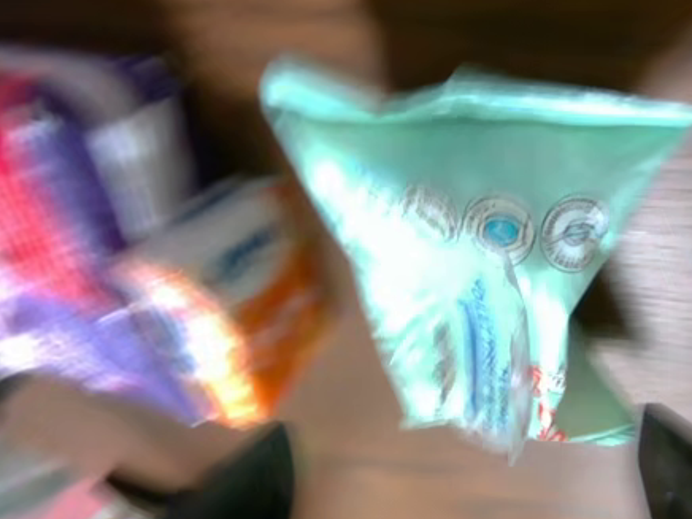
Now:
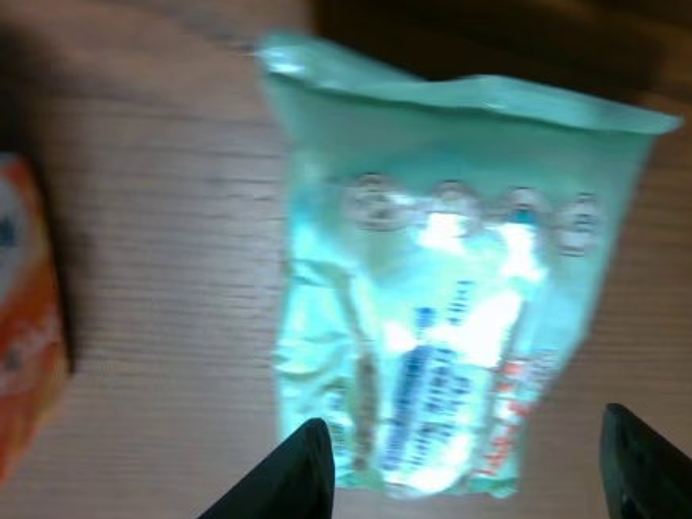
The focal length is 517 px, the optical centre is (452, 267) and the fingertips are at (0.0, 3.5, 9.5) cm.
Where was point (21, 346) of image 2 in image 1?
[292, 305]
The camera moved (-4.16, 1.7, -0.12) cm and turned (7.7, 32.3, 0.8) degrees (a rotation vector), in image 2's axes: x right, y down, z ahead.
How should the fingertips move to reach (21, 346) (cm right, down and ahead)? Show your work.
In image 1: (292, 305)
Lens distortion: small
Corrected for the turn = (292, 305) rotated by (-7.7, -32.3, -0.8) degrees = (-164, 420)
Disparity in x = -164 - 21 = -185 px
Pixels from centre = -164 - 452 = -616 px
Depth = (focal length × move right - pixels from centre × move ahead) / disparity = (517 × (-4.16) - (-616) × (-0.12)) / (-185) = (-2150.72 - 73.92) / (-185) = -2224.64 / (-185) = 12.0 cm
Right of the camera = (x - centre x) × depth / focal length = (21 - 452) × 12.0 / 517 = -10.0 cm
Down from the camera = (y - centre y) × depth / focal length = (346 - 267) × 12.0 / 517 = 1.8 cm
Offset = (right, down, depth) - fingertips = (-10.0, 1.8, 12.0) - (0.0, 3.5, 9.5) = (-10.0, -1.7, 2.5) cm
Between the fingers? no
